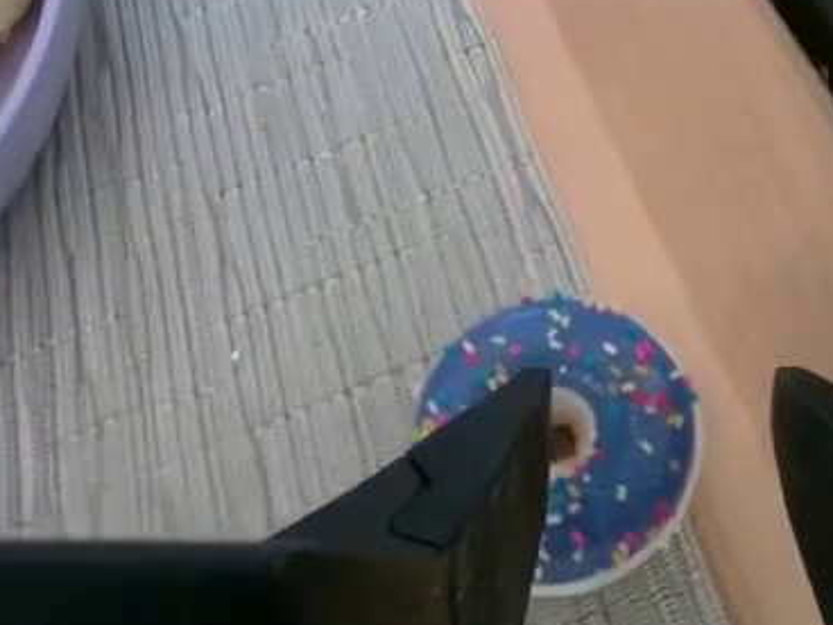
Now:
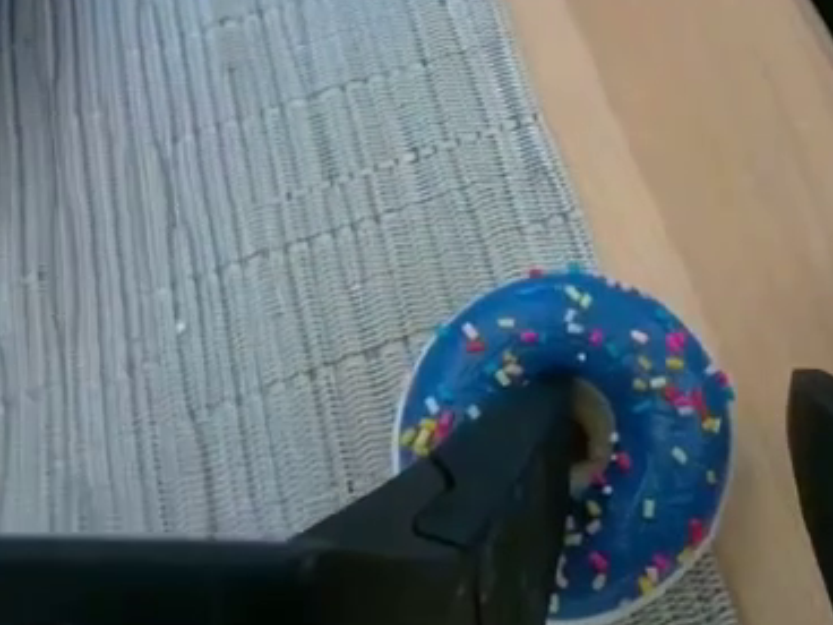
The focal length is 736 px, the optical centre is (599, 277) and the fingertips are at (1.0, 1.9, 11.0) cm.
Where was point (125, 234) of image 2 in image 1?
[186, 277]
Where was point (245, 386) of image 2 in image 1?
[292, 405]
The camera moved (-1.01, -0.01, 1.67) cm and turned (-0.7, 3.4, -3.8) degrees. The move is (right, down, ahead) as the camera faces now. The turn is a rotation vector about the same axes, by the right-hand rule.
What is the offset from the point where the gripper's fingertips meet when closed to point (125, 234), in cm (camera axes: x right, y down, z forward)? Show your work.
In image 1: (186, 277)
Lens distortion: small
Corrected for the turn = (186, 277) rotated by (0.7, -3.4, 3.8) degrees = (128, 238)
Parallax in y = 238 − 234 = 4 px, too small to triangulate
Depth by eye ≈ 13.8 cm
Right of the camera = (x − centre x) × depth ÷ focal length = (125 − 599) × 13.8 ÷ 736 = -8.9 cm
Down from the camera = (y − centre y) × depth ÷ focal length = (234 − 277) × 13.8 ÷ 736 = -0.8 cm
From the fingertips = (right, down, depth) − fingertips = (-8.9, -0.8, 13.8) − (1.0, 1.9, 11.0) = (-9.9, -2.7, 2.8) cm
Between the fingers? no
